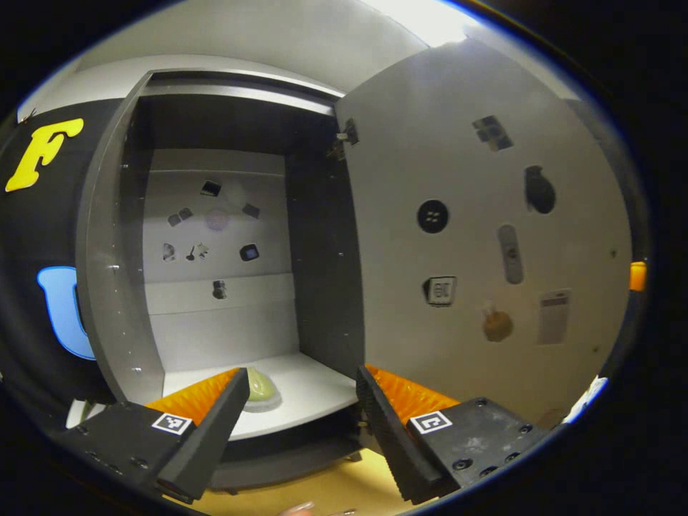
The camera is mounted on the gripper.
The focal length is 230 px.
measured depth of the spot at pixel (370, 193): 12.7 in.
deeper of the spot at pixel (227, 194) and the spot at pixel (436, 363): The spot at pixel (227, 194).
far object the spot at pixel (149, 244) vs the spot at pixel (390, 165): The spot at pixel (149, 244).
